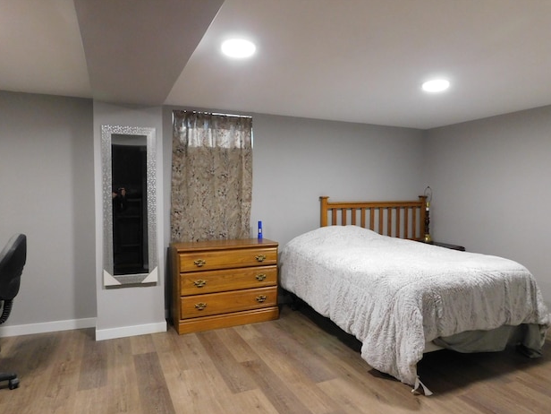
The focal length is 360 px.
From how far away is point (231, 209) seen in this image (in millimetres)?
3893

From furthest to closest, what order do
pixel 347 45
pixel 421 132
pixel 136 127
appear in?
pixel 421 132
pixel 136 127
pixel 347 45

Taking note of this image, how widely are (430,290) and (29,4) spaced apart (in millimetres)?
2650

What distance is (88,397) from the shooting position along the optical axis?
224 cm

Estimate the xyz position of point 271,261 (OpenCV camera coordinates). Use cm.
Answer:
(-4, 54, 361)

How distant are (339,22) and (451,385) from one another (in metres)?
2.31

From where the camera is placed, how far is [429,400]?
2192 mm

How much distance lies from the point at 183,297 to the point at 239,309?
54 centimetres

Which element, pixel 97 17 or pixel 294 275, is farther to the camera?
pixel 294 275

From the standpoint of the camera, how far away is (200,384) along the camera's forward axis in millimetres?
2378

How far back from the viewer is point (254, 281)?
353cm

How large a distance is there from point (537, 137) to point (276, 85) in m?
2.73

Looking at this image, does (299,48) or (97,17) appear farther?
(299,48)

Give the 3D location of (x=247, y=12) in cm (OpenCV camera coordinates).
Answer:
(-13, -92, 173)

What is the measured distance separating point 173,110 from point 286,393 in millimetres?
2752

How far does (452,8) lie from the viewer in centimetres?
169

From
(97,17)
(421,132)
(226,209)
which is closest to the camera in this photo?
(97,17)

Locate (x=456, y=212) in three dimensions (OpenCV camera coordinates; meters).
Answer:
(2.27, 0.07, 4.54)

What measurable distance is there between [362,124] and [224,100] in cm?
194

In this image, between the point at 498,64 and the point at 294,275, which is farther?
the point at 294,275

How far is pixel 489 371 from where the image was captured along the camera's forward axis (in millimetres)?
2551

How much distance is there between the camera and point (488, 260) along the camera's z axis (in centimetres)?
280

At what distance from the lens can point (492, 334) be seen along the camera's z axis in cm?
260
